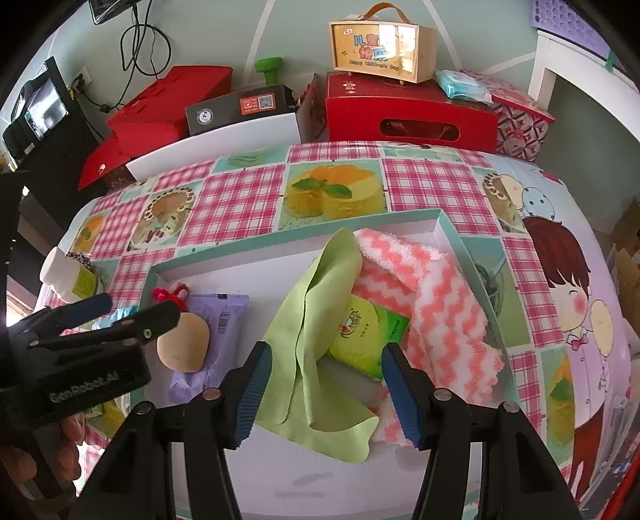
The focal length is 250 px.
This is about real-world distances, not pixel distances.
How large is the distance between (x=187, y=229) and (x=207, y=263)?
0.091 metres

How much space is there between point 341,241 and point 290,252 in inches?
2.28

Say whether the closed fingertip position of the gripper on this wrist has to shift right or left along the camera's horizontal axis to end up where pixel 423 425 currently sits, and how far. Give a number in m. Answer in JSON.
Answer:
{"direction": "right", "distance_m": 0.030}

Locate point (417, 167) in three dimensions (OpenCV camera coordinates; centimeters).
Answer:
(11.7, -14.4, 27.0)

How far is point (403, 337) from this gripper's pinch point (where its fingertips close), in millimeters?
57

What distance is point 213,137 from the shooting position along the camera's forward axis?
1.135 feet

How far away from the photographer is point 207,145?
35.6 centimetres

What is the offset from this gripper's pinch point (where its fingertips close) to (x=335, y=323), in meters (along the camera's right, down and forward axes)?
(0.006, -0.009, 0.032)

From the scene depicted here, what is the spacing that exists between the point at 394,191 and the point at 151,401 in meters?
0.328

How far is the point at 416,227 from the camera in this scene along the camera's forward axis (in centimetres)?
21.2

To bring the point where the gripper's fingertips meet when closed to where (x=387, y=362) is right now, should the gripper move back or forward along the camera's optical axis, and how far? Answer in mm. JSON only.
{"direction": "back", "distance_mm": 24}

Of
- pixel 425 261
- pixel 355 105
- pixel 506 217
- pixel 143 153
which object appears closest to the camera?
pixel 425 261

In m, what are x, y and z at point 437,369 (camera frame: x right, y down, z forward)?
(0.065, 0.050, 0.123)

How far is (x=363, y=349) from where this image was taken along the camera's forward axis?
0.503 ft

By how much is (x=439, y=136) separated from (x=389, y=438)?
45.4 cm

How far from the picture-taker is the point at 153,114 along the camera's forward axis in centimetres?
31.2

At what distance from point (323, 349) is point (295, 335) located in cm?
2.2

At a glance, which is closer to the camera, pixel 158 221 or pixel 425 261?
pixel 425 261

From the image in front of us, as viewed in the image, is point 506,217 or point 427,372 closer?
point 427,372

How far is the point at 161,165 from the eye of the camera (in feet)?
1.258

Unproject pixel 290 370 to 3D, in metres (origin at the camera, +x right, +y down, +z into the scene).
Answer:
(-0.024, 0.063, 0.166)

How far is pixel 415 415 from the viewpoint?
67 mm

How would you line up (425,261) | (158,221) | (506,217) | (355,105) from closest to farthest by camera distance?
(425,261), (506,217), (158,221), (355,105)

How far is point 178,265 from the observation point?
0.213 metres

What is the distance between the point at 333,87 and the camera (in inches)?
14.23

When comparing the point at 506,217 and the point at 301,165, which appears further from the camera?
the point at 301,165

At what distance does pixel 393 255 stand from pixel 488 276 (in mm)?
108
